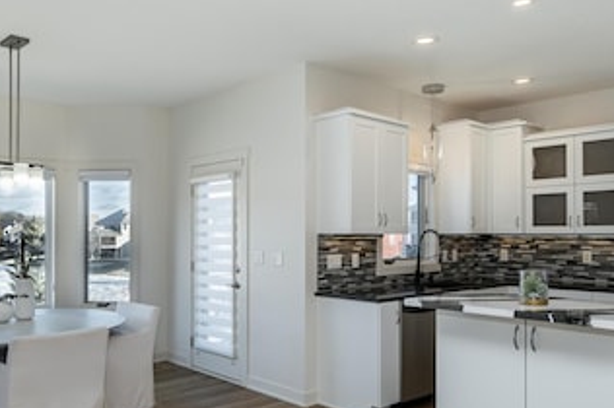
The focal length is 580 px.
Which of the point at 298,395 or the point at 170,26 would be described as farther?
the point at 298,395

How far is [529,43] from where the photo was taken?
14.2 ft

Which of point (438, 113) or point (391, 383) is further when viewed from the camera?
point (438, 113)

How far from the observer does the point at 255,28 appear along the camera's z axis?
12.8 ft

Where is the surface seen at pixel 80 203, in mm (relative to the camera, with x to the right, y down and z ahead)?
(-2373, -1, 5964)

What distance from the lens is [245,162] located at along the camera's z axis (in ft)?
16.9

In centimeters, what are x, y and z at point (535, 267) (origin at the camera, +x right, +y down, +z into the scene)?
(233, 66, 606)

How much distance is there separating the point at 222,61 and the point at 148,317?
2.08 metres

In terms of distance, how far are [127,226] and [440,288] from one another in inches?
127

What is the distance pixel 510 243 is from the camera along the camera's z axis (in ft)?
20.6

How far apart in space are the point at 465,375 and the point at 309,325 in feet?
6.18

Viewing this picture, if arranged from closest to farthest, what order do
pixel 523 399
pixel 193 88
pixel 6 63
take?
pixel 523 399, pixel 6 63, pixel 193 88

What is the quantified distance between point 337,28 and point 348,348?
2347mm

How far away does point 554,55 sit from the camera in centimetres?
459

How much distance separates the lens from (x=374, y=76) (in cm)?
516

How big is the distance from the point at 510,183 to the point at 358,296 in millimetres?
2204

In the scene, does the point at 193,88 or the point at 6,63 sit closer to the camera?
the point at 6,63

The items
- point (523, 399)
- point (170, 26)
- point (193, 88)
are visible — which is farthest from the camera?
point (193, 88)

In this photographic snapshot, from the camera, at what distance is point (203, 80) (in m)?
5.13

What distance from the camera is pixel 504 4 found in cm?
363

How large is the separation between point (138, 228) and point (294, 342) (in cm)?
226

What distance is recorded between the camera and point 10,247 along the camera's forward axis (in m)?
5.63

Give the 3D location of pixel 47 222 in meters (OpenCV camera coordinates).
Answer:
(-2.69, 0.20, 5.87)
